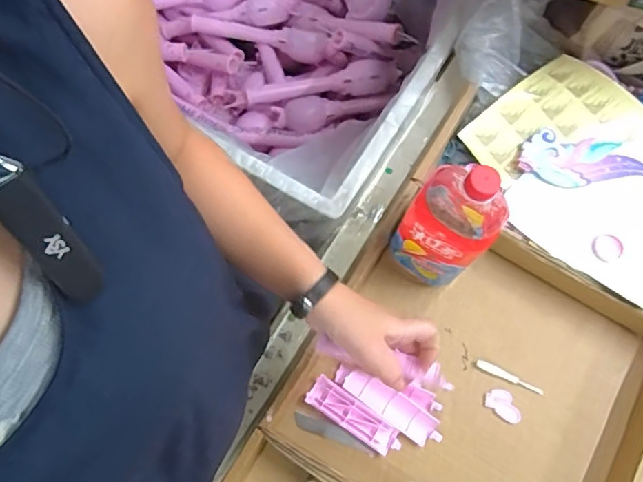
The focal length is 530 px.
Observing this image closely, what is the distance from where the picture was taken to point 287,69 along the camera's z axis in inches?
44.01

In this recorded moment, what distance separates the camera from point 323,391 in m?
0.62

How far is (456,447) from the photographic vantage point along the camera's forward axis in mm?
607

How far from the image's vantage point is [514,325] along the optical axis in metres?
0.66

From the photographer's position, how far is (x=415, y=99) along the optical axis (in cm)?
73.1

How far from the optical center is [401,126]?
2.353 ft

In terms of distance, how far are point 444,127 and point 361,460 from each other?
1.383 feet

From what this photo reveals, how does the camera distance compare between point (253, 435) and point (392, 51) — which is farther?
point (392, 51)

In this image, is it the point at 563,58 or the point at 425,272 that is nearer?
the point at 425,272

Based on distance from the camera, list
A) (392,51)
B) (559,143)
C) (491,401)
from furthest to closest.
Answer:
(392,51)
(559,143)
(491,401)

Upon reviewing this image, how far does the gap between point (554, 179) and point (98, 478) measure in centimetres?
62.6

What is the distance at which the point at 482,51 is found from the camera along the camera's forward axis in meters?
0.73

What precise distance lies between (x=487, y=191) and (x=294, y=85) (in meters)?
0.64

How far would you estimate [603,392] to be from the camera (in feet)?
2.09

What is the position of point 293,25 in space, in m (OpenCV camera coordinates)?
(-0.058, -0.442, 1.088)

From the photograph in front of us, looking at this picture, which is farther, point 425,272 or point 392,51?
point 392,51

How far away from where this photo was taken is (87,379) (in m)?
0.24

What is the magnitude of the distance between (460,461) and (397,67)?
749 millimetres

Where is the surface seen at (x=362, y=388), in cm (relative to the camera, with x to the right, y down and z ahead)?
(4.7, 17.0, 61.3)

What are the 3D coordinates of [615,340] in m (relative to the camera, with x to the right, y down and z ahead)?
(0.364, 0.123, 0.659)

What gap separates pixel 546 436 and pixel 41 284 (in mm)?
584

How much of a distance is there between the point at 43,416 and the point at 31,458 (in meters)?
0.02

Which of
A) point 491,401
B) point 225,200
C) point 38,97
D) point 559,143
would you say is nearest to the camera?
point 38,97
